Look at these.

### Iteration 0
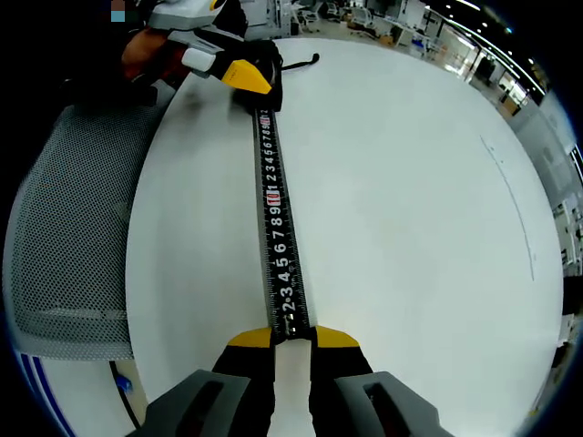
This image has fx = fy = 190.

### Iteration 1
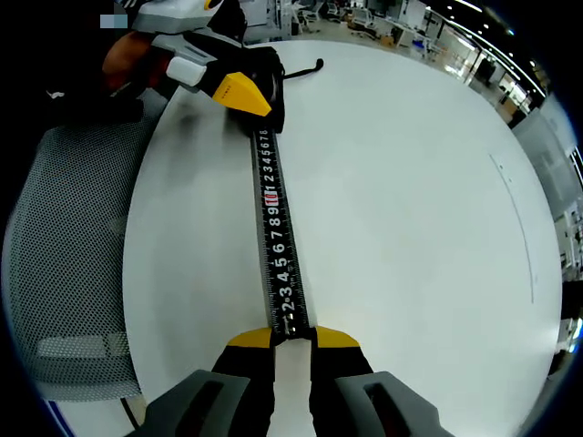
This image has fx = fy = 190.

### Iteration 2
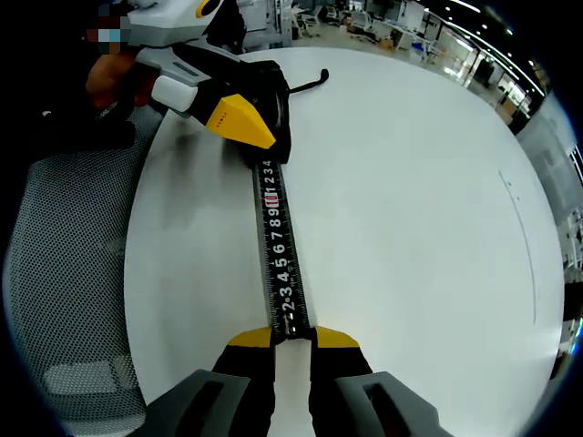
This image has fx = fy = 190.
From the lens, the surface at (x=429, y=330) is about 12.2 cm away.
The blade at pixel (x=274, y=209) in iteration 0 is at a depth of 14.0 cm.
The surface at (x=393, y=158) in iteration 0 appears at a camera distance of 17.6 cm.
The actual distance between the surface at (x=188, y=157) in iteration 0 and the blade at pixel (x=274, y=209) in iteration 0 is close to 13.0 cm.
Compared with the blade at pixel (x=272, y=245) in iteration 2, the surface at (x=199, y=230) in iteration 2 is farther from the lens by 2.6 cm.
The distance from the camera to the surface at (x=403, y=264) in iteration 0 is 14.3 cm.
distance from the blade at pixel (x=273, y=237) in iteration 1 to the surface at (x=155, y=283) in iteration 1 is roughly 12.1 cm
